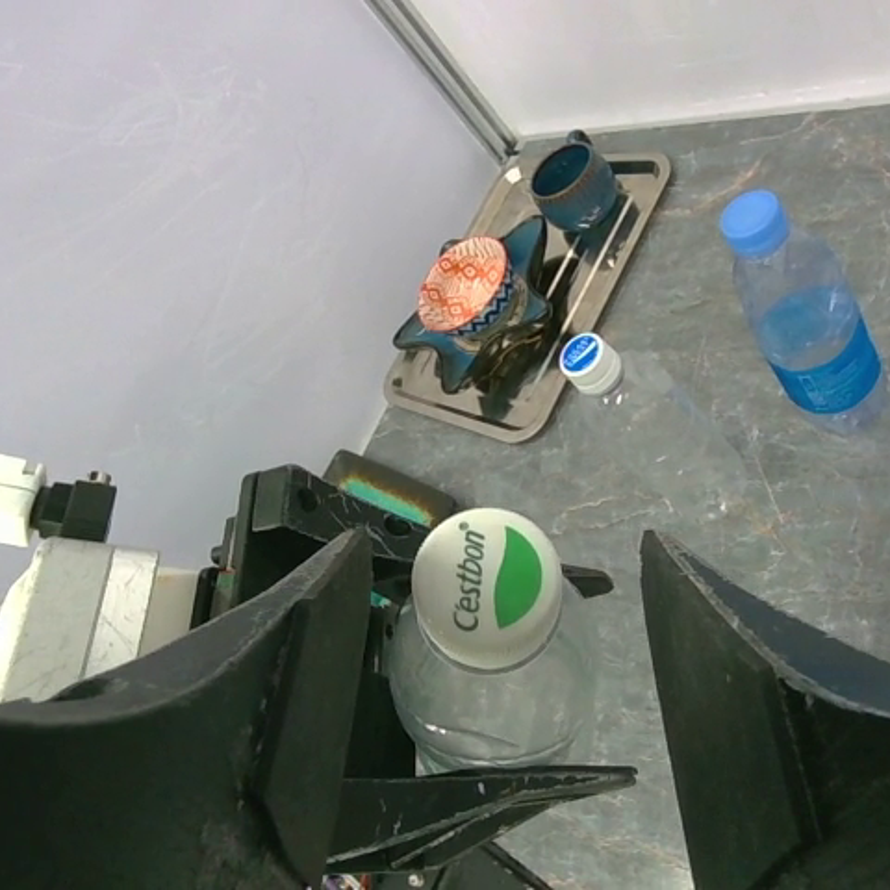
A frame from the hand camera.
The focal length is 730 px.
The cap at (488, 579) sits 1.2 cm from the gripper's fingertips.
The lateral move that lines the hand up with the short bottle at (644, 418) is 8.2 cm to the right.
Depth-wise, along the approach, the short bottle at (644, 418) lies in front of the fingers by 21.9 cm.
